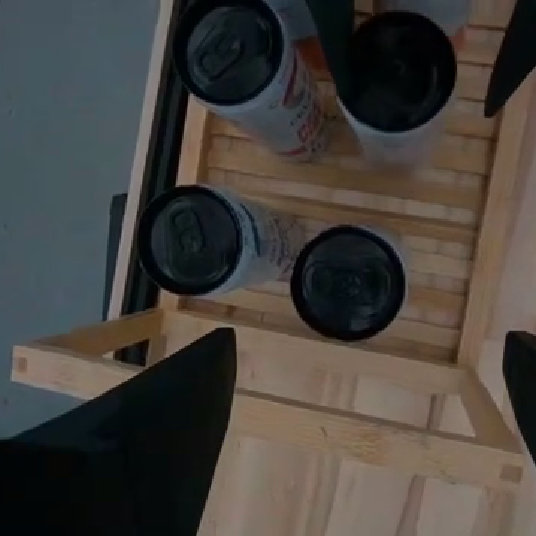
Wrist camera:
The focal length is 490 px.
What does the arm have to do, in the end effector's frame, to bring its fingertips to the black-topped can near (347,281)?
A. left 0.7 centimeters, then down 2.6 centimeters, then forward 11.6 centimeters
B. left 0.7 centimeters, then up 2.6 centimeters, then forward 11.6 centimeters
A. left 0.7 centimeters, then down 2.6 centimeters, then forward 11.6 centimeters

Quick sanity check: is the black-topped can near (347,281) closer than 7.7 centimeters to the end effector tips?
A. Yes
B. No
B. No

